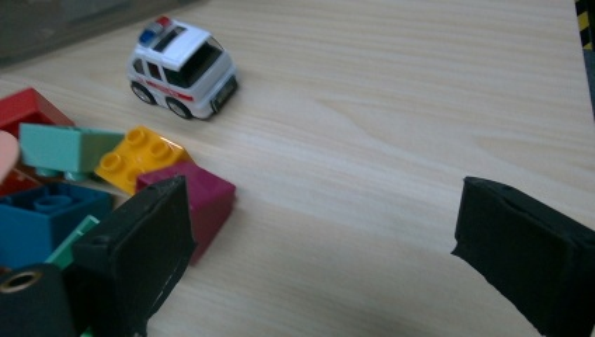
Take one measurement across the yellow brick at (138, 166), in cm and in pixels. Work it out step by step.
Real span ≈ 3.2 cm
Edges: (117, 187), (167, 139)
Span in the image = √((167 - 117)² + (187 - 139)²) = 69 px
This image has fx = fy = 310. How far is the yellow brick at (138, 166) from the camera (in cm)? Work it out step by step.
Depth = focal length × real span / span in the image = 310 × 3.2 / 69 = 14.4 cm
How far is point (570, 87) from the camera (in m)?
0.172
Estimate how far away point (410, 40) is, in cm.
20.0
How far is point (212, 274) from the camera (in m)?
0.136
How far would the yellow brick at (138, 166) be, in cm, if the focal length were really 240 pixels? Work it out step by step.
Depth = focal length × real span / span in the image = 240 × 3.2 / 69 = 11.1 cm
